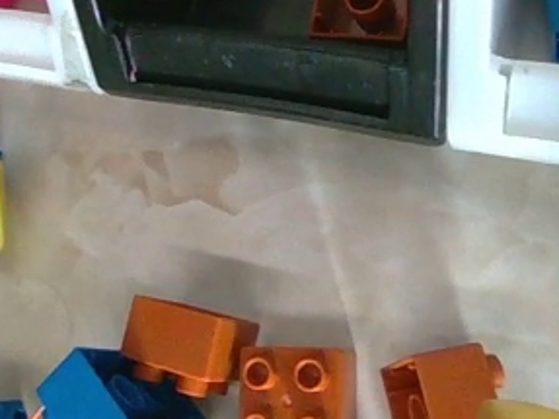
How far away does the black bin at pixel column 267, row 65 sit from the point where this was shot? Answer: 23 centimeters
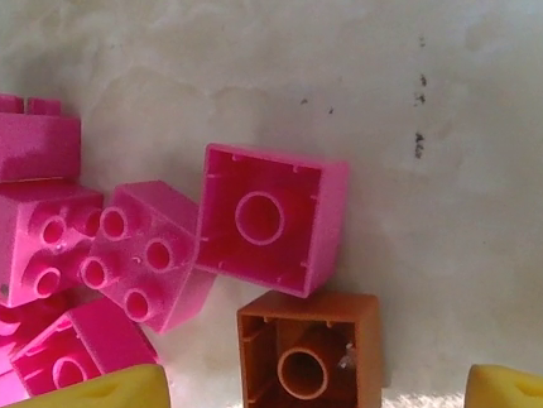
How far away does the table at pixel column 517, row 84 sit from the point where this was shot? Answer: 11 centimeters
